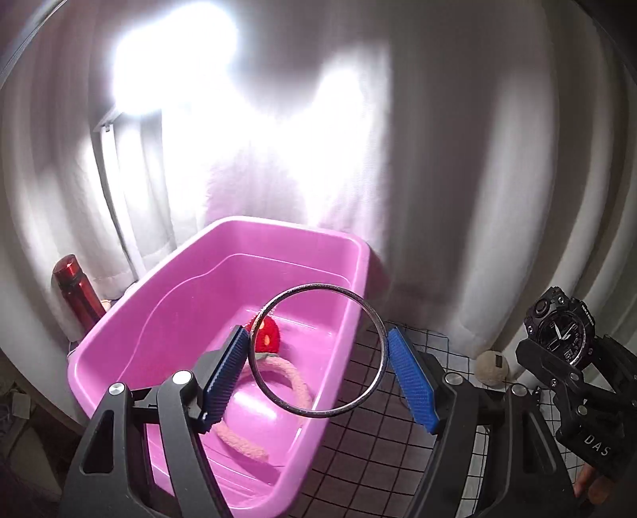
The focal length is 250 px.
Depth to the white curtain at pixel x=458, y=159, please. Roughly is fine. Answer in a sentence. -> I'd say 11 inches.
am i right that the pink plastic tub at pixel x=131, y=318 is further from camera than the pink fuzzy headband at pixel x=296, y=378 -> no
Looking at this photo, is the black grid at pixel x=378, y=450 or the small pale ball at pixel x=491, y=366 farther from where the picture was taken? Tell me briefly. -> the small pale ball
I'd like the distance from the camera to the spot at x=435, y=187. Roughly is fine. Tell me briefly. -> Close to 12 inches.
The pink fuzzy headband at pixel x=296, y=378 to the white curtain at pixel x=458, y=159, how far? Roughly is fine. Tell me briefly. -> 15 inches or so.
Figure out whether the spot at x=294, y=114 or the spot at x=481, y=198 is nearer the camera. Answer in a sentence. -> The nearer one is the spot at x=481, y=198.
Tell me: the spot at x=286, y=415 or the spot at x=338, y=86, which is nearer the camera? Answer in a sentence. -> The spot at x=338, y=86 is closer.
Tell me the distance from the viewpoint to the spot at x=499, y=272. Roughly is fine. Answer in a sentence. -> It's 11 inches away.
